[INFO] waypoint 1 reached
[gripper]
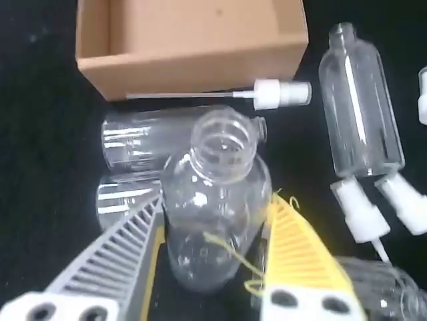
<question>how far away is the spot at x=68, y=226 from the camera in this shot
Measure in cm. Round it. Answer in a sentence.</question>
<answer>From where the picture was taken, the spot at x=68, y=226 is about 23 cm away.</answer>
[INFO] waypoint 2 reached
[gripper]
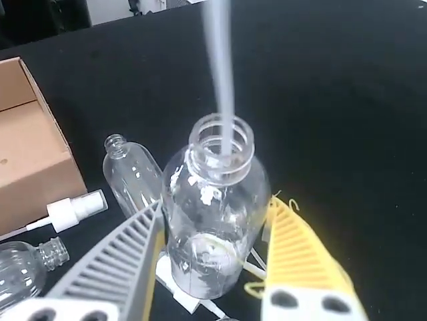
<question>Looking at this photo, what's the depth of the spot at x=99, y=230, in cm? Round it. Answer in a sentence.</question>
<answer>Measured from the camera, the spot at x=99, y=230 is 25 cm away.</answer>
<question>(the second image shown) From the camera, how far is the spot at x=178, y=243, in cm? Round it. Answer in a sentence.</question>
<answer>The z-distance from the camera to the spot at x=178, y=243 is 12 cm.</answer>
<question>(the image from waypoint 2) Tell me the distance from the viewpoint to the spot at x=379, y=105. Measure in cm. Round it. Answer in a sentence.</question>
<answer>The distance from the camera to the spot at x=379, y=105 is 36 cm.</answer>
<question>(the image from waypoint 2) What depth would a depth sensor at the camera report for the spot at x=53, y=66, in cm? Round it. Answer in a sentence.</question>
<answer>The z-distance from the camera to the spot at x=53, y=66 is 39 cm.</answer>
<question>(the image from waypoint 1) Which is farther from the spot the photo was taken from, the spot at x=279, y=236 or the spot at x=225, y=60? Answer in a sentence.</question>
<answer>Of the spot at x=279, y=236 and the spot at x=225, y=60, the one farther from the camera is the spot at x=225, y=60.</answer>
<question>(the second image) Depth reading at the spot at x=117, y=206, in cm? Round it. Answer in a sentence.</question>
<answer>The spot at x=117, y=206 sits 26 cm from the camera.</answer>
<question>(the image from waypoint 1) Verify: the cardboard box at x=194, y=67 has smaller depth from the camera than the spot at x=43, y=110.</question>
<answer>Yes.</answer>
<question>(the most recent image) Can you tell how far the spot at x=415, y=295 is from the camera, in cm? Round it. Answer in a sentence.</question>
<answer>The camera's distance to the spot at x=415, y=295 comes out to 23 cm.</answer>
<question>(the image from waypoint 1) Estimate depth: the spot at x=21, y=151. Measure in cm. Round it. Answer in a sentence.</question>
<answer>The camera sees the spot at x=21, y=151 at a depth of 25 cm.</answer>
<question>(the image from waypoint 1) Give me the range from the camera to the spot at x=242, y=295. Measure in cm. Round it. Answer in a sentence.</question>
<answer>The z-distance from the camera to the spot at x=242, y=295 is 21 cm.</answer>
